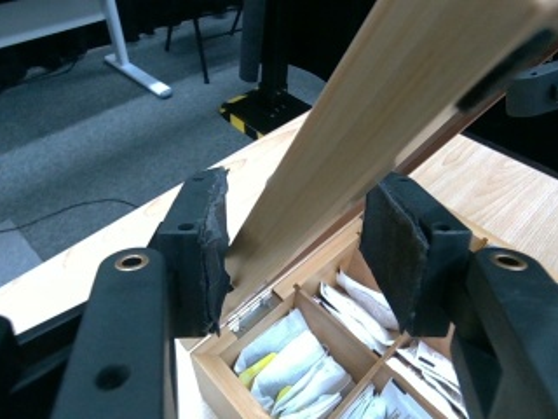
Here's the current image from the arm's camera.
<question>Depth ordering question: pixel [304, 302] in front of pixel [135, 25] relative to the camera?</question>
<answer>Yes.</answer>
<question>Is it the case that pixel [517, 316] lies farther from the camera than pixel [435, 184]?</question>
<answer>No.</answer>
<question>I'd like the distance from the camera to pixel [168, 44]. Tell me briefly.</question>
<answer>The range from the camera to pixel [168, 44] is 209.0 cm.</answer>
